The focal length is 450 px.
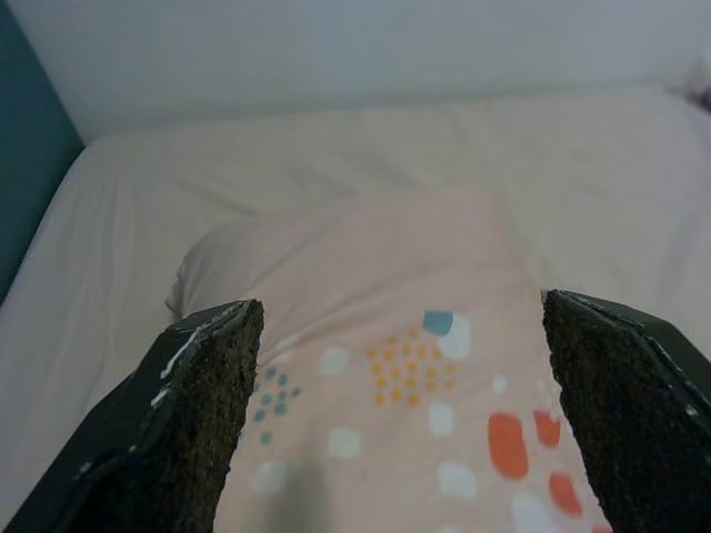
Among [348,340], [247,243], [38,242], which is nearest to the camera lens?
[348,340]

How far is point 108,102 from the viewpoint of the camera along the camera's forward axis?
31.45 inches

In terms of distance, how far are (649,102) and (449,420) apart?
0.84 m

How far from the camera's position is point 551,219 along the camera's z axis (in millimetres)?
623

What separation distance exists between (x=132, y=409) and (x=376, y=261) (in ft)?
1.00

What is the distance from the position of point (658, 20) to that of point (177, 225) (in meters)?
0.91

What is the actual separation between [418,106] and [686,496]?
85.9 cm

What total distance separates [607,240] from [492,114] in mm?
351

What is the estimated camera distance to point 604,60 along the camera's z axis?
2.813 feet

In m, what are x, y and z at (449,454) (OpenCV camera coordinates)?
(0.051, 0.102, 0.256)

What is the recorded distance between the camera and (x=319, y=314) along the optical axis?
12.85 inches

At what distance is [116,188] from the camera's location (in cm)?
71.1

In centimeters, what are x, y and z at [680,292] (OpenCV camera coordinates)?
(36.6, 2.3, 51.7)

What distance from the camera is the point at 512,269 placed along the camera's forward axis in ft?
1.14

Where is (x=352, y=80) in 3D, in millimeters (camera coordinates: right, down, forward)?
(-10, -350, 831)

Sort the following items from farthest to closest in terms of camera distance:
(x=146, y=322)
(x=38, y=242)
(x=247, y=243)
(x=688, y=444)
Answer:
(x=38, y=242), (x=146, y=322), (x=247, y=243), (x=688, y=444)

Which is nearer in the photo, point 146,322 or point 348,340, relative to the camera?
point 348,340

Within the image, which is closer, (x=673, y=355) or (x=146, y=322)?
(x=673, y=355)

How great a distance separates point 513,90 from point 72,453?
956 mm

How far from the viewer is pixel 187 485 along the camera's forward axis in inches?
2.70

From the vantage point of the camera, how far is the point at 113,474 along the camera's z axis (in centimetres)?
5.6

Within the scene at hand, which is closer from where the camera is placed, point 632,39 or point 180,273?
point 180,273

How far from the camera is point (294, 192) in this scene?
2.318ft
